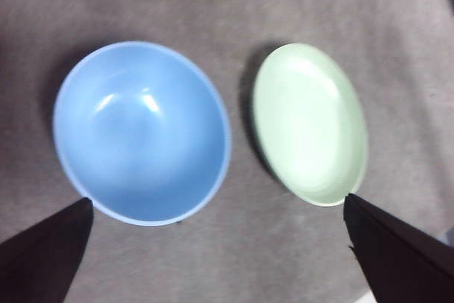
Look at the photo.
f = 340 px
Estimate the left/right move needed to align the gripper with the green plate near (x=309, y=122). Reply in plain English. Best guess: 11.4 centimetres right.
how far is the hand from the bowl near (x=141, y=130) at the finger tips
Reply in plain English. 19.3 centimetres from the fingertips.
How far to go forward till I'm level with the green plate? Reply in plain English. I'd say 30.5 centimetres.
